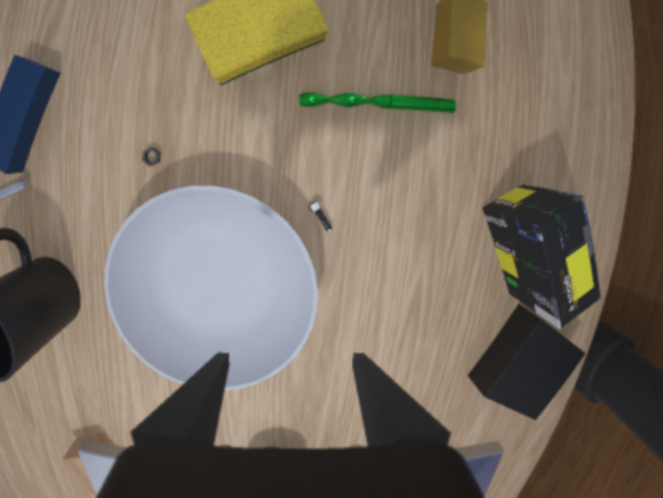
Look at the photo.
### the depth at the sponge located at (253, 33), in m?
0.218 m

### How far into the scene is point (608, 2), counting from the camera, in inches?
10.4 in

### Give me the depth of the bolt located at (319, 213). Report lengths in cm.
27.6 cm

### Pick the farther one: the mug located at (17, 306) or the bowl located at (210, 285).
The bowl

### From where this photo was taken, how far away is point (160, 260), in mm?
270 mm

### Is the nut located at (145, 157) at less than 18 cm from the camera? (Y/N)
N

